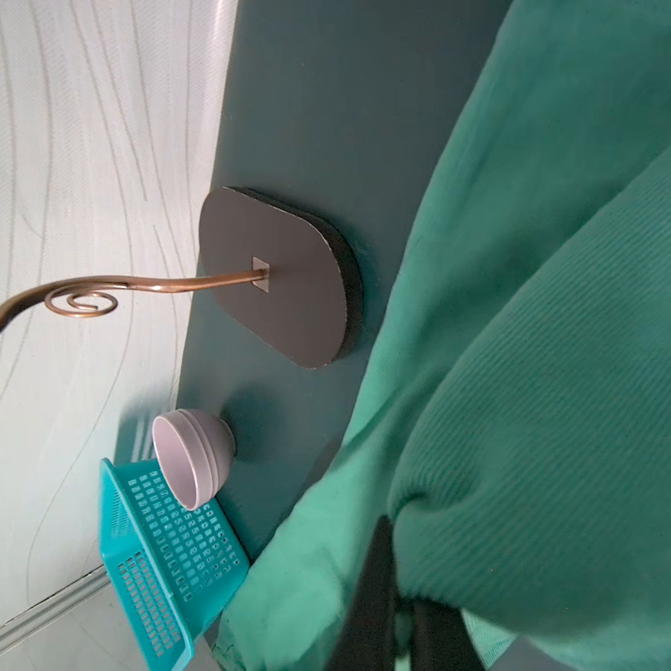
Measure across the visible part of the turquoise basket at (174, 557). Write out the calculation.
Real size ≈ 22.0 cm
Edges: (133, 463), (205, 630)
Size in the image = √((205 - 133)² + (630 - 463)²) = 182 px
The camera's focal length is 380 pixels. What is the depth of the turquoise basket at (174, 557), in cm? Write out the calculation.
Depth = focal length × real size / size in the image = 380 × 22.0 / 182 = 45.9 cm
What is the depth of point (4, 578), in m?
0.597
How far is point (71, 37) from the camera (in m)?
0.279
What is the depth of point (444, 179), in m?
0.215
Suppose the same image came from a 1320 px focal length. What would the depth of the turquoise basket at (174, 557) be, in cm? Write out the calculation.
Depth = focal length × real size / size in the image = 1320 × 22.0 / 182 = 159.6 cm
